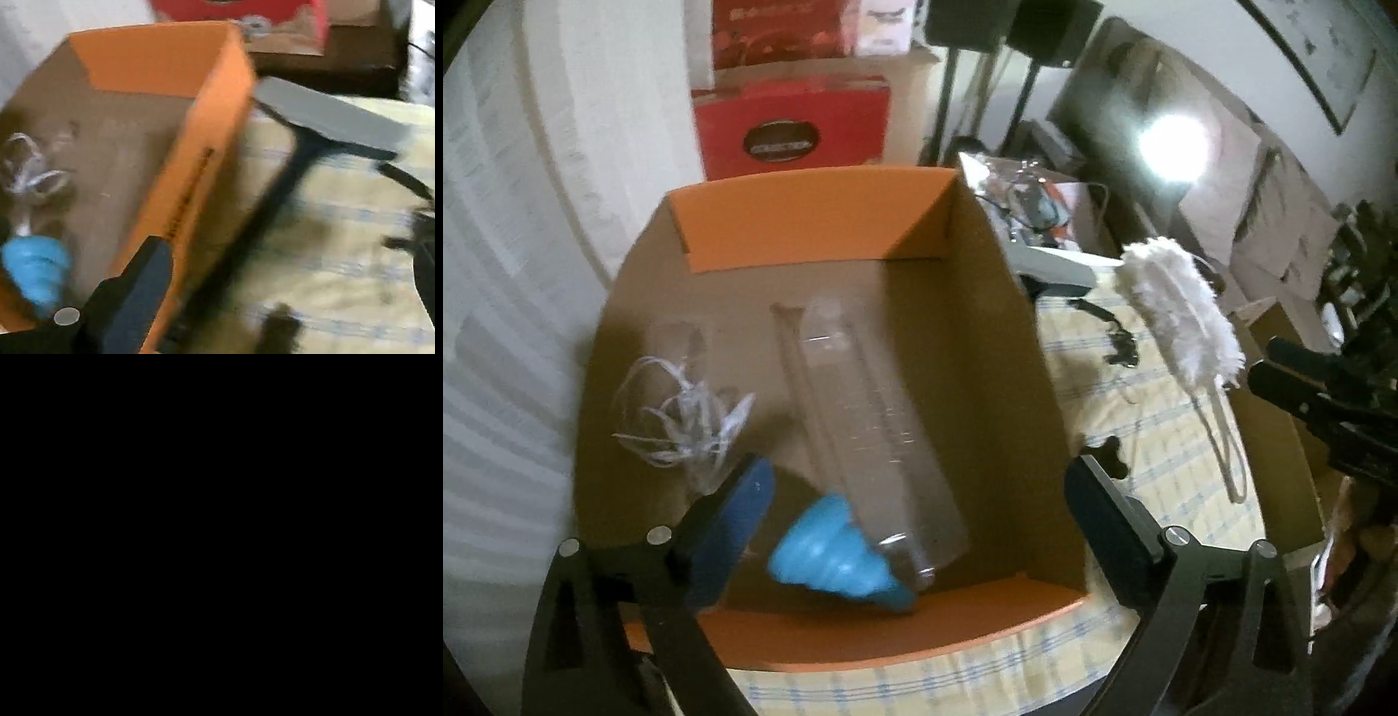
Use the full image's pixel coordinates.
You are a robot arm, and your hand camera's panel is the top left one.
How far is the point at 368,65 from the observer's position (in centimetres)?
59.8

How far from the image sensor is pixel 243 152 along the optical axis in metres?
0.34

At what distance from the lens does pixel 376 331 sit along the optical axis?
8.84 inches

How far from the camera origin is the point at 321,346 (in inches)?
9.15

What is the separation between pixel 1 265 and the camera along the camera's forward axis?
1.063 ft

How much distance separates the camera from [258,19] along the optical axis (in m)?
0.62

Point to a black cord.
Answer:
(405,176)

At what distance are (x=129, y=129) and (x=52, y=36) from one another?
18.2cm

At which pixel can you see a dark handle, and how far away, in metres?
[258,222], 0.286 metres

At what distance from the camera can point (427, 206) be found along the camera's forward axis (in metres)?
0.26

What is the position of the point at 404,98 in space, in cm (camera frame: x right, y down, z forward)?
(25.7, -10.7, 46.0)

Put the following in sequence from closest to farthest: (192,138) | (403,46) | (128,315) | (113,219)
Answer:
1. (128,315)
2. (192,138)
3. (113,219)
4. (403,46)

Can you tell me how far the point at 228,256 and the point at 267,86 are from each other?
6.17 inches

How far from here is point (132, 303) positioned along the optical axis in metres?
0.09

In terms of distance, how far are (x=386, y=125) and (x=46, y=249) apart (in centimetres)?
30.5

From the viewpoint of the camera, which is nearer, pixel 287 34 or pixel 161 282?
pixel 161 282

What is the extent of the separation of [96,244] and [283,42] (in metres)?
0.50

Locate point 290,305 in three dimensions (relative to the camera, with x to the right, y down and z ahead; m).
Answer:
(0.049, 0.094, 0.256)

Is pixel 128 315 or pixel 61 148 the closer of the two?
pixel 128 315
